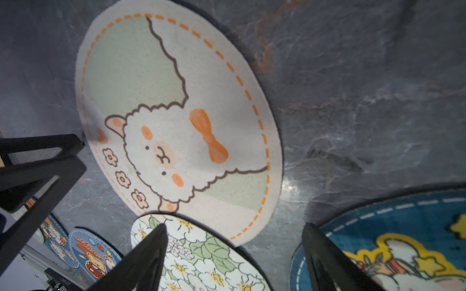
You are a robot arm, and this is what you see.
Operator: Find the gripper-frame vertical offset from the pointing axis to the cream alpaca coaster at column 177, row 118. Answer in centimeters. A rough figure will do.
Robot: You'd move 5 centimeters up.
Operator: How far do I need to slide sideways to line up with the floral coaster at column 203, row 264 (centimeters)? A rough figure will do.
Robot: From here, 3 centimeters left.
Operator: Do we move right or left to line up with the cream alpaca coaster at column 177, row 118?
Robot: I'm going with left.
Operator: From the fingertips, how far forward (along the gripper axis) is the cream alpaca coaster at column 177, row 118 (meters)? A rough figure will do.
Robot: Estimated 0.04 meters.
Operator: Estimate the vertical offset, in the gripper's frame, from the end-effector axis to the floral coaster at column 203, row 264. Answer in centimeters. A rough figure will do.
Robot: You'd move 7 centimeters down.
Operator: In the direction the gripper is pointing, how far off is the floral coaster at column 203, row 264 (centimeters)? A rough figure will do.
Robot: Approx. 3 centimeters.
